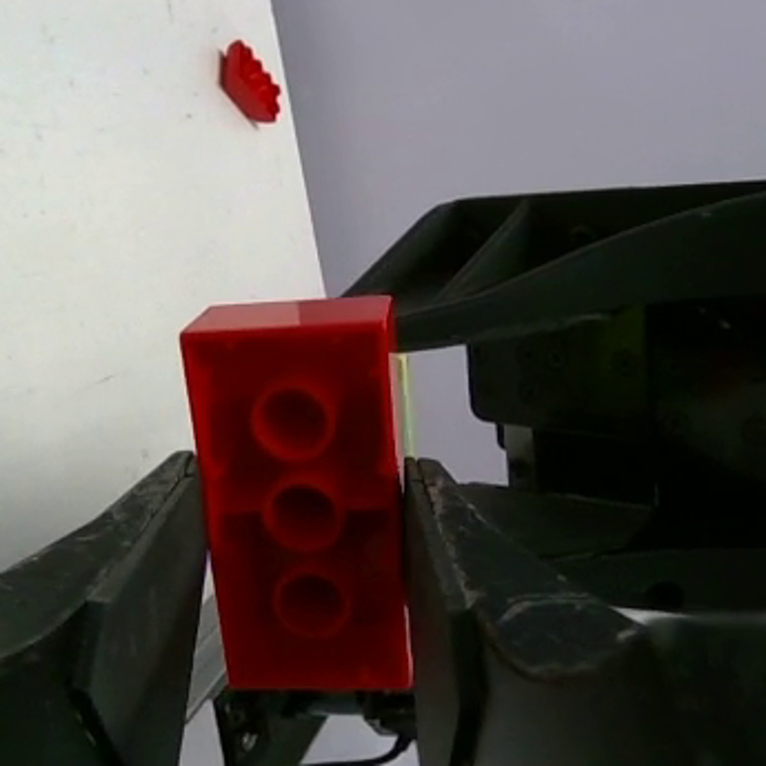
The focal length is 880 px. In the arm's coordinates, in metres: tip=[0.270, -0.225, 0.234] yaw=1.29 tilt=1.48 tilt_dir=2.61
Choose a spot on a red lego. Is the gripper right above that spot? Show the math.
Red lego: pixel (287, 378)
Spot straight below the gripper: left of the picture
Error right in the picture ≈ -0.021 m (measured parallel to the ground, though from here the point appears right of the landing spot)
Error up in the picture ≈ 0.008 m
Picture right, in the arm's axes = (cos(yaw), sin(yaw)) = (cos(1.29), sin(1.29)) = (0.277, 0.961)
Picture up, in the arm's axes = (-sin(yaw), cos(yaw)) = (-0.961, 0.277)
Move = error right × picture right + error up × picture up = -0.021 × (0.277, 0.961) + 0.008 × (-0.961, 0.277) = (-0.014, -0.018) m
Target = tip + move = (0.270, -0.225) + (-0.014, -0.018) = (0.256, -0.243) m
Length of the move = √((-0.014)² + (-0.018)²) = 0.023 m
Lined up (within 0.02 m)? 0.023 ≥ 0.02, so no
